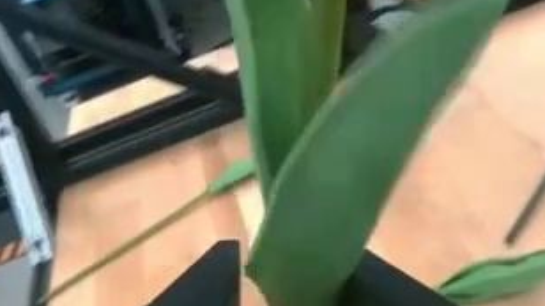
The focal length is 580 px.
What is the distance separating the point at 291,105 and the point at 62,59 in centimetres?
282.3

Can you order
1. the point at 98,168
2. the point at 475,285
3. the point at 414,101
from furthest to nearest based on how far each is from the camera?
1. the point at 98,168
2. the point at 475,285
3. the point at 414,101

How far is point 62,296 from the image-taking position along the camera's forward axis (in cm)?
47.8

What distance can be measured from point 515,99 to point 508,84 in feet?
0.086

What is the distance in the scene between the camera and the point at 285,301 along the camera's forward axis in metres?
0.095

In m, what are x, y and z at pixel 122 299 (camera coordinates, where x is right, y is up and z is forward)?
(-0.122, -0.119, 0.454)

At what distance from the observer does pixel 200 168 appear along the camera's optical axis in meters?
0.567

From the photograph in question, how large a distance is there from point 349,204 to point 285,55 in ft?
0.079

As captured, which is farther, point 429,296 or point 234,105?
point 234,105

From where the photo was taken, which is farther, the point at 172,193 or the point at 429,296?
the point at 172,193

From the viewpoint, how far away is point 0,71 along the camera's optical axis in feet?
1.737

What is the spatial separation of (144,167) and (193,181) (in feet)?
0.250

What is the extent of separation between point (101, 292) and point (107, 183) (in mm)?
159

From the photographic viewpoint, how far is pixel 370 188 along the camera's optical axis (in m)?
0.086

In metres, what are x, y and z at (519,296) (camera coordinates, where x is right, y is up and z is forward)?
(0.152, -0.089, 0.361)

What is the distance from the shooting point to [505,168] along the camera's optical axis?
1.476 feet

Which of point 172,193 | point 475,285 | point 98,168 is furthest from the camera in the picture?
point 98,168

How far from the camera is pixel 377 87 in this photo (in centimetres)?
7.8

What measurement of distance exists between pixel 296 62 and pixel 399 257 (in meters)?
0.347

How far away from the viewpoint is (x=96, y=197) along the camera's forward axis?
22.88 inches

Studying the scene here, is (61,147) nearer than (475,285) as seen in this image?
No

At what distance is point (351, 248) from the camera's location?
0.091m

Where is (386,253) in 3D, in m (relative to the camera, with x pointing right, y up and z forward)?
(0.081, -0.073, 0.417)
